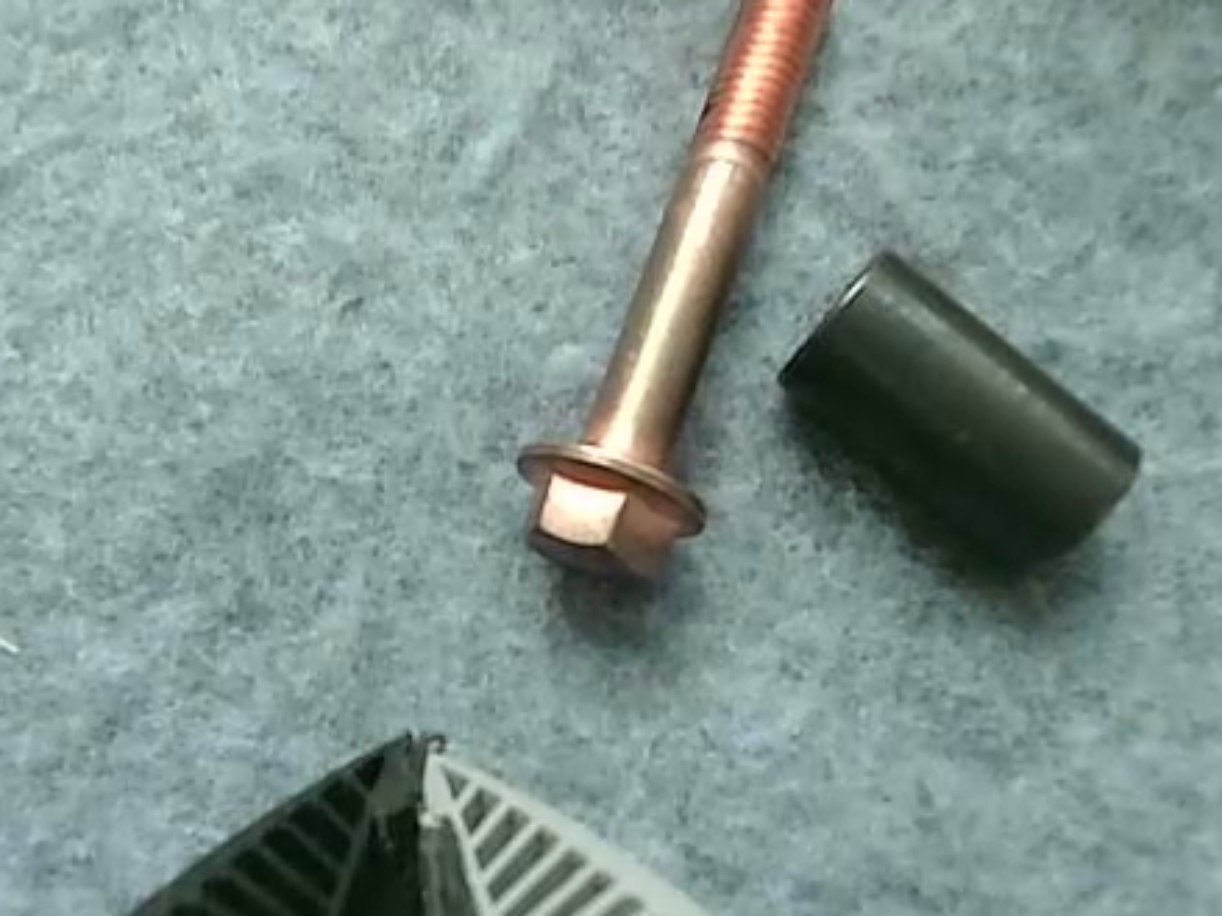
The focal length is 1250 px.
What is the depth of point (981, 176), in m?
0.14
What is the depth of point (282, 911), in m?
0.10
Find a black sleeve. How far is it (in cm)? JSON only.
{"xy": [964, 413], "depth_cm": 12.7}
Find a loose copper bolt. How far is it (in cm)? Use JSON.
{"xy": [680, 304], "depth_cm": 13.4}
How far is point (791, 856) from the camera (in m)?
0.14
